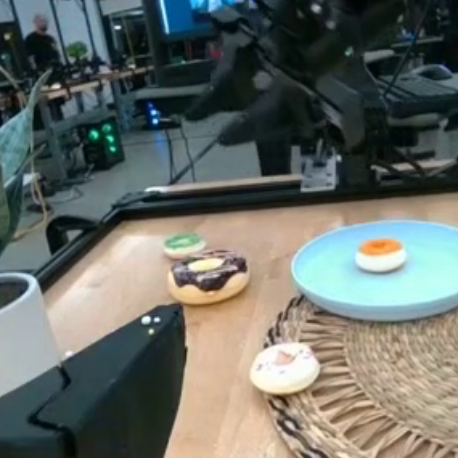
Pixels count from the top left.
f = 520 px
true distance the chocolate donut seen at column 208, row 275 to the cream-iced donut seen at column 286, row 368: 6.8 inches
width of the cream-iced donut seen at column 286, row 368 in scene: 1.9 inches
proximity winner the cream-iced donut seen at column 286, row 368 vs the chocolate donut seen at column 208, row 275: the cream-iced donut
